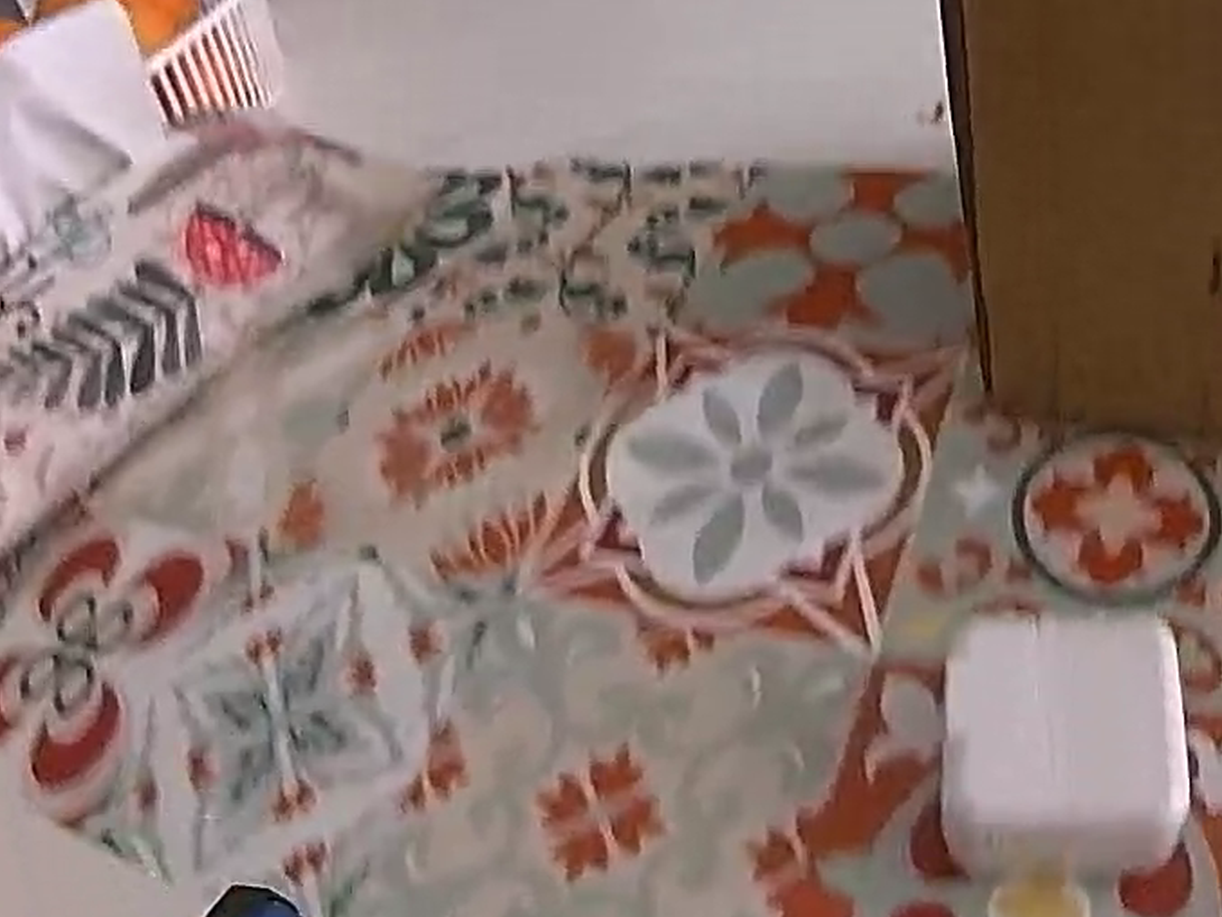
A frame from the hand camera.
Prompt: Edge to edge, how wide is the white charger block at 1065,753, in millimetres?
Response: Something like 44 millimeters.

